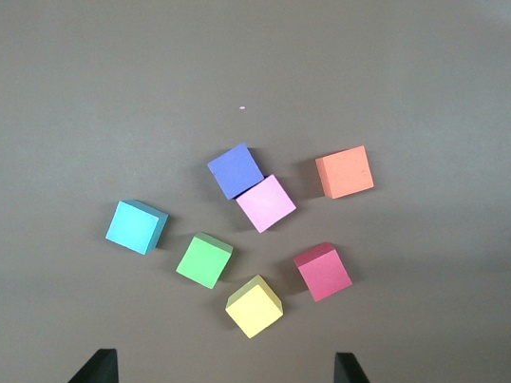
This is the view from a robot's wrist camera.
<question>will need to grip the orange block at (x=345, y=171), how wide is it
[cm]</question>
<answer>~6.8cm</answer>
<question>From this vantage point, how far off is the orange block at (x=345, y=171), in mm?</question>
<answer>~516mm</answer>
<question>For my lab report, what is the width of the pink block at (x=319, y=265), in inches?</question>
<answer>~2.3in</answer>
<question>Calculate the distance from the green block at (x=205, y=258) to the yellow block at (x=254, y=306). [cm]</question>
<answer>~10.0cm</answer>
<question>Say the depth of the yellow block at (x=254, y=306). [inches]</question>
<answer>~21.5in</answer>
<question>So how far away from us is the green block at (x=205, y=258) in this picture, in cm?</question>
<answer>~53.5cm</answer>
